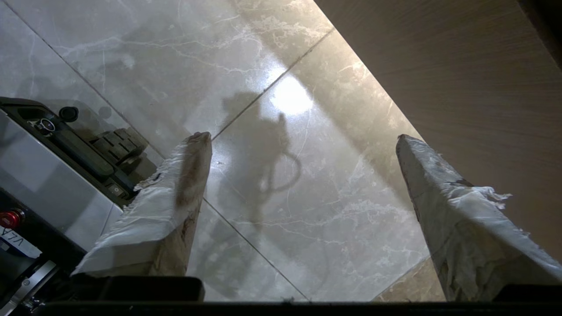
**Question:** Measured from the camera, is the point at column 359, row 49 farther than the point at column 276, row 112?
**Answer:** No.

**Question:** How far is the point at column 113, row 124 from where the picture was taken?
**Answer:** Around 61.7 cm.

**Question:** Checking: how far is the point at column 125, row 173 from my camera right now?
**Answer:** Around 50.0 cm.

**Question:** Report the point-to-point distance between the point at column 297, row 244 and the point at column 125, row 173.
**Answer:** Around 40.7 cm.

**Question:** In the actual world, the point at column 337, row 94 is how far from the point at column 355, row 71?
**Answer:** Around 6.0 cm.

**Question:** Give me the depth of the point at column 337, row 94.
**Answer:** Around 62.0 cm.

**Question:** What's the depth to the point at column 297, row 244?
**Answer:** Around 68.5 cm.

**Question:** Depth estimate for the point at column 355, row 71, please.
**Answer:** Around 61.1 cm.

